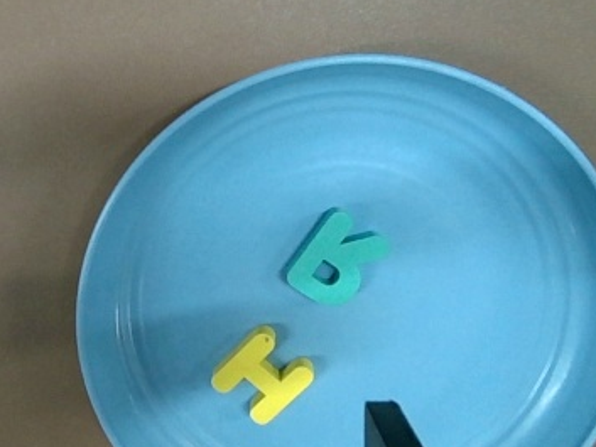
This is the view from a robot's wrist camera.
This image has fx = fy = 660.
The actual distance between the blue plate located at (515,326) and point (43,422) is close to 19.3 centimeters.
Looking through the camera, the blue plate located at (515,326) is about 26.2 centimeters away.
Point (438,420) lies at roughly 27.2 centimeters from the camera.
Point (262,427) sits 26.9 centimeters from the camera.
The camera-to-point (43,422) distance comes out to 26.7 centimeters.
